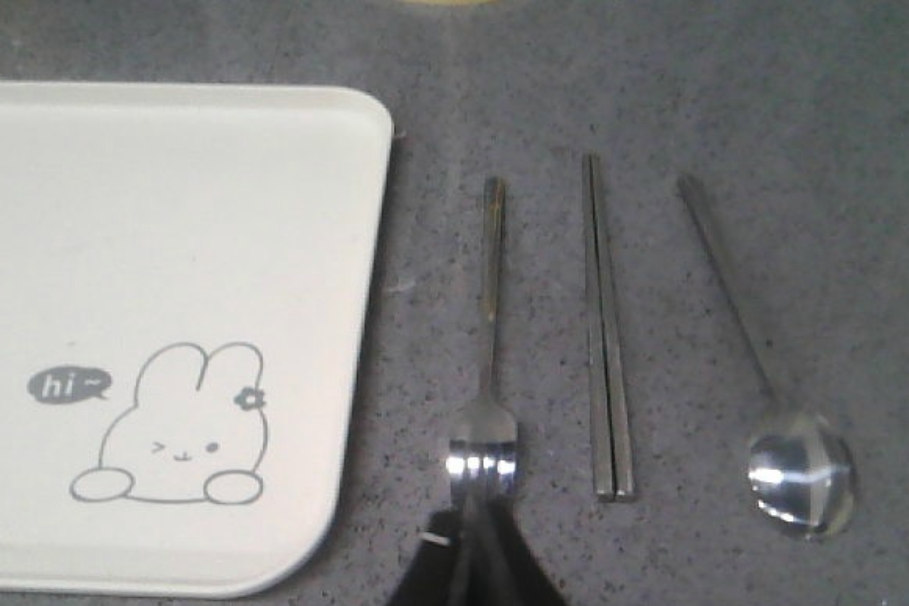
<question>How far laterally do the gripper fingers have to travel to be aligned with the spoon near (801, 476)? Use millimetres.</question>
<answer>116 millimetres to the right</answer>
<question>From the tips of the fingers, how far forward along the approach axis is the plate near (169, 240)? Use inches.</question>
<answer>approximately 9.6 inches</answer>
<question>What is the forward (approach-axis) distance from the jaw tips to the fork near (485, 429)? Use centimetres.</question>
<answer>approximately 15.9 centimetres</answer>
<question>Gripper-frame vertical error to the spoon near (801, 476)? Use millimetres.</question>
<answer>64 millimetres down</answer>
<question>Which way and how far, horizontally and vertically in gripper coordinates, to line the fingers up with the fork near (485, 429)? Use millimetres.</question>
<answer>6 millimetres to the right and 54 millimetres down</answer>
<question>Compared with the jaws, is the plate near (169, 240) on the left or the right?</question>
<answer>left</answer>
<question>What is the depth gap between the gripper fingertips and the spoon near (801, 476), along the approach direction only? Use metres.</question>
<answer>approximately 0.142 metres</answer>
